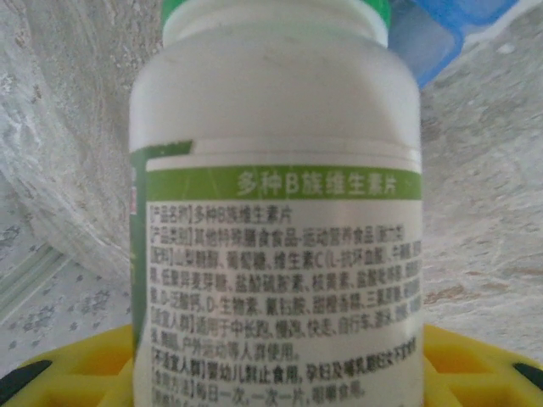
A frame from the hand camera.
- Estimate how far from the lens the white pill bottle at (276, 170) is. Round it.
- ~2 in
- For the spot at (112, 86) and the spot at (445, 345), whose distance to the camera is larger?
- the spot at (112, 86)
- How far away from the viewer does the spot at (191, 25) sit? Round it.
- ~2 in
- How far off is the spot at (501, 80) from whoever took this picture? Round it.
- ~3 in
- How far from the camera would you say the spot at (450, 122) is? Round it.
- ~4 in
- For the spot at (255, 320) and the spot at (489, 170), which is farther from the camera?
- the spot at (489, 170)
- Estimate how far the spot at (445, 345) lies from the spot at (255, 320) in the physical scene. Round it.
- ~2 in
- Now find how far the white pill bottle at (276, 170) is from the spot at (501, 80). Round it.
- ~3 in
